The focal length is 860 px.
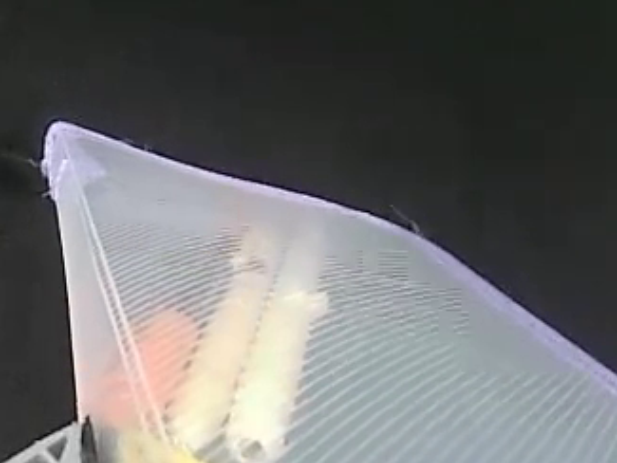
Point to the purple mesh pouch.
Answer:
[399,389]

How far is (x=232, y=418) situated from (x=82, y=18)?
16.0 centimetres

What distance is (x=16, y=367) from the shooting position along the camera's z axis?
0.261m

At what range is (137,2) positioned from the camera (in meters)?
0.294

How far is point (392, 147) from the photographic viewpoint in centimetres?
31.7

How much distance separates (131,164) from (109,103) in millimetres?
28

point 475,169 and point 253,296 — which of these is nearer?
point 253,296

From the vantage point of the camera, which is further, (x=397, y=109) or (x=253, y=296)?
(x=397, y=109)

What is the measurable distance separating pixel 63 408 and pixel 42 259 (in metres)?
0.049

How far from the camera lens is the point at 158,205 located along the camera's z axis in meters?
0.255

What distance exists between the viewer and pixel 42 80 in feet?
0.916

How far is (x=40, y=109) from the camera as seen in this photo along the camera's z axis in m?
0.277

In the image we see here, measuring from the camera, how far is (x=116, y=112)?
0.285 metres

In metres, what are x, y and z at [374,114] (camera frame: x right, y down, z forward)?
(0.023, -0.041, 0.317)

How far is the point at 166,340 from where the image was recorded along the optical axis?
0.673ft

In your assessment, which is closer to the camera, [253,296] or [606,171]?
[253,296]

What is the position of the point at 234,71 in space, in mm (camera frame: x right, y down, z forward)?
(-26, -55, 302)
